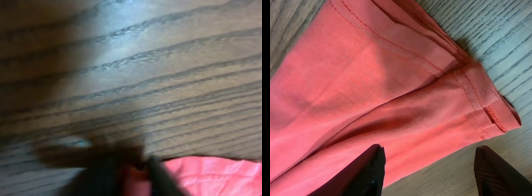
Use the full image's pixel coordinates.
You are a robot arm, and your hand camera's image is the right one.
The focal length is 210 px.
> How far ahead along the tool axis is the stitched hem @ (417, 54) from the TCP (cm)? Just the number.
5.9
